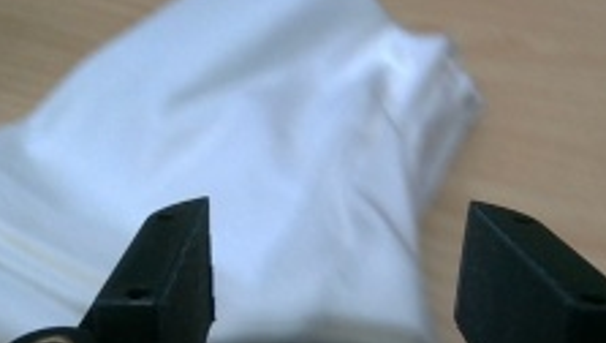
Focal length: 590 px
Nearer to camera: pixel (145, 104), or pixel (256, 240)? pixel (256, 240)
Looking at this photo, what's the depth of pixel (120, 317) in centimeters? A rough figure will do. 7
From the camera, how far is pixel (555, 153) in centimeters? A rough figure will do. 22
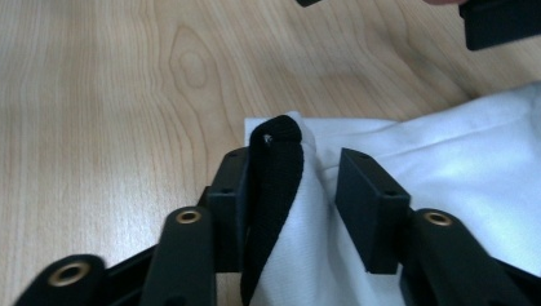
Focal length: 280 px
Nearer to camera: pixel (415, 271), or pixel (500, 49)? pixel (415, 271)
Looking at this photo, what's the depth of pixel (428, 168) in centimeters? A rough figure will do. 10
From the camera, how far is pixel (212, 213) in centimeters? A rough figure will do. 7
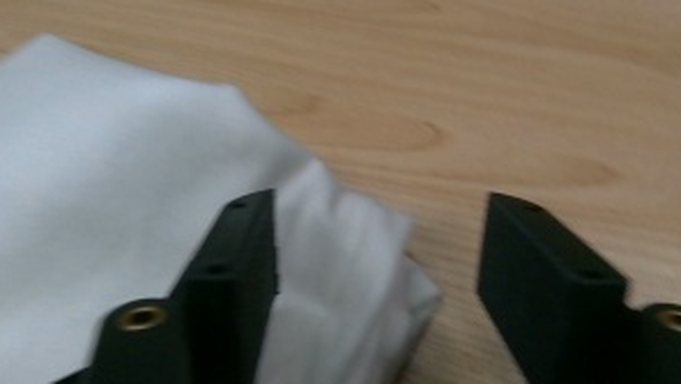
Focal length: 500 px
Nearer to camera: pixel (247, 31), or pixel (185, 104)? pixel (185, 104)
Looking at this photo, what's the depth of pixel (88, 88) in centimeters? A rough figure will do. 11
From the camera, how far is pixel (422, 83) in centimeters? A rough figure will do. 17
